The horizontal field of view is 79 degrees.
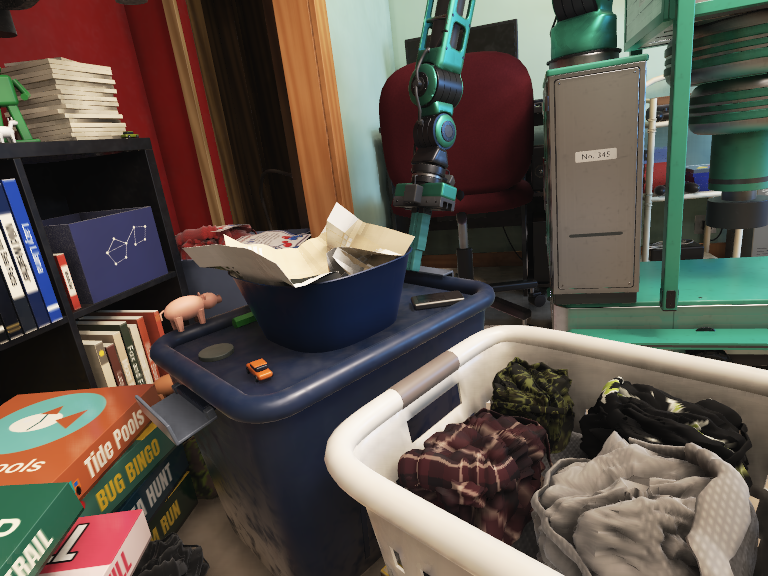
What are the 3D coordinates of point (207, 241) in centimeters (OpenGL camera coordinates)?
(-54.7, 14.4, -144.9)

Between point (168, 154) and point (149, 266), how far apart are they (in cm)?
72.7

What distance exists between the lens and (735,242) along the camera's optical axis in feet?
5.82

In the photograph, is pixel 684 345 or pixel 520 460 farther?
pixel 684 345

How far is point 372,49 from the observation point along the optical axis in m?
1.90

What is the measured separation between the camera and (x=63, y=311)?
1.03 m

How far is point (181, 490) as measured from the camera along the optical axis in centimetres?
91.8

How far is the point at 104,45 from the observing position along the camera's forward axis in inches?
61.93

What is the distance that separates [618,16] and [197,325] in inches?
80.30

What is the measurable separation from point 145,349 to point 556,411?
104.6 centimetres

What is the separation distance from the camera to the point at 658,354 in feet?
2.02

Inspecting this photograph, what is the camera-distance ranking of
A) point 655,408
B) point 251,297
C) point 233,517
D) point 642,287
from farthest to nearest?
point 642,287
point 233,517
point 251,297
point 655,408

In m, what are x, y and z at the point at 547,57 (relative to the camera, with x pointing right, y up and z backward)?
(0.706, 0.996, -2.020)

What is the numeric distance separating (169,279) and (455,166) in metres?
0.90

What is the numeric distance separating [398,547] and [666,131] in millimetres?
2121

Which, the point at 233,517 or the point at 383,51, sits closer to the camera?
the point at 233,517

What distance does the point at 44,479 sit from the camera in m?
0.64

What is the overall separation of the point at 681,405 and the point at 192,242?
1357mm

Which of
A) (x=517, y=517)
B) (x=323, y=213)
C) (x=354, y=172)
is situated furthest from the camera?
(x=354, y=172)

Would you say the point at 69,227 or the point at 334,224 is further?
the point at 69,227

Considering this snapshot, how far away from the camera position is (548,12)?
196.7 centimetres

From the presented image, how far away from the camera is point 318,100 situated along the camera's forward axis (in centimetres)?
143.8

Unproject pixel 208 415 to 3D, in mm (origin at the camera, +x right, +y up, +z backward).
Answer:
(-236, -172, -630)
